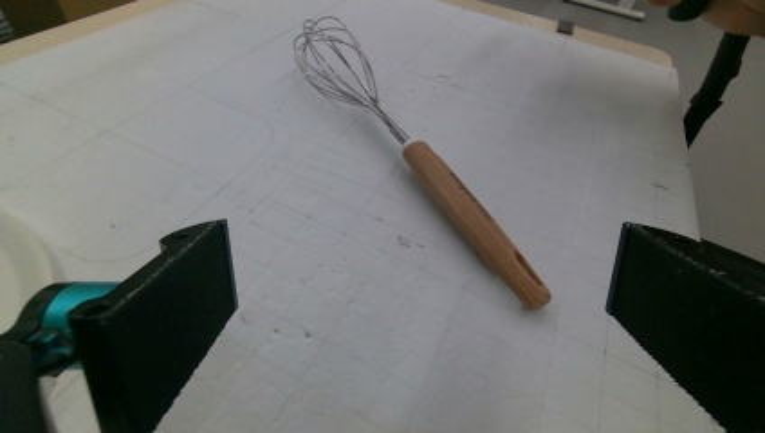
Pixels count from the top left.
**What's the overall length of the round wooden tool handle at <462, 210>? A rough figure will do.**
5 inches.

